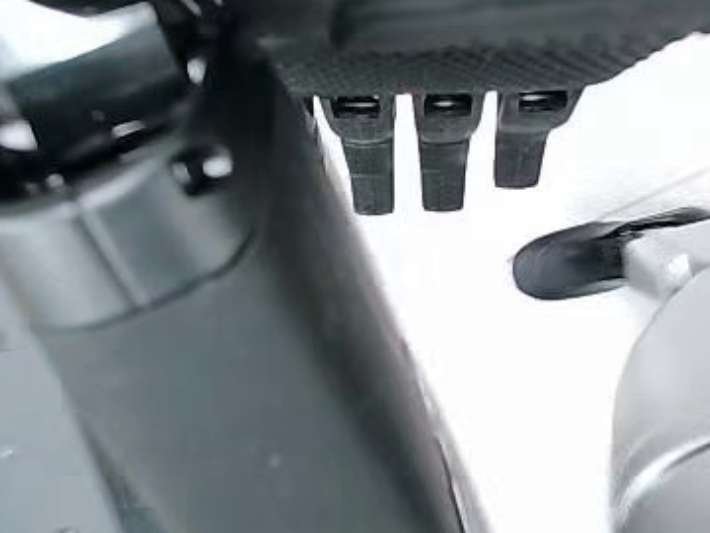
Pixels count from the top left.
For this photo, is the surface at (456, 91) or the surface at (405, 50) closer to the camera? Should be the surface at (405, 50).
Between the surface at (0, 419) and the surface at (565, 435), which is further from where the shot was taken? The surface at (565, 435) is further.
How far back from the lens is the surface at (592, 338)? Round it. Close to 57 cm.
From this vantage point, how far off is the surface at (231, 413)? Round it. The depth is 7 cm.
